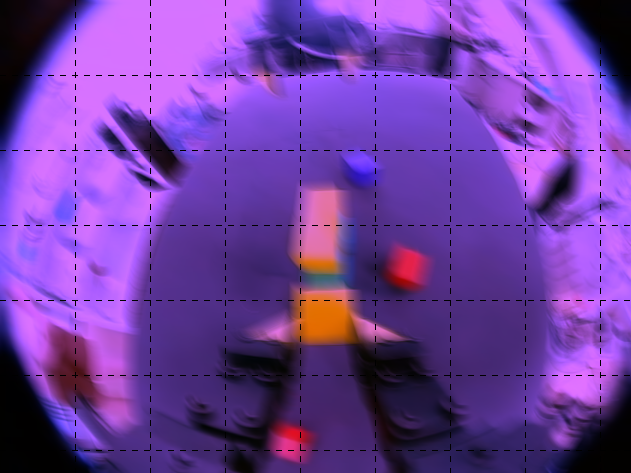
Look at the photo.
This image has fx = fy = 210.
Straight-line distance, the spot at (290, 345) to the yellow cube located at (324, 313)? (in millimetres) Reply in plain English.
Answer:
That's roughly 25 mm.
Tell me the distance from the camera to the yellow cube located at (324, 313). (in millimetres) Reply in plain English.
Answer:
I'd say 103 mm.
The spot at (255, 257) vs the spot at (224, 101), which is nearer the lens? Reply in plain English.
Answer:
Going with the spot at (255, 257).
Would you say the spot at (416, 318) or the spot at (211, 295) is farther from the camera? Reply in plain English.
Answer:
The farther one is the spot at (211, 295).
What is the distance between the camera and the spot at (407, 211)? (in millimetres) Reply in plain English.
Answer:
Depth: 250 mm.
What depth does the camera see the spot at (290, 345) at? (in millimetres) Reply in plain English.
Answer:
Roughly 86 mm from the viewpoint.
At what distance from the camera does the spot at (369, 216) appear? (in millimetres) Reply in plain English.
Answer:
253 mm, roughly.
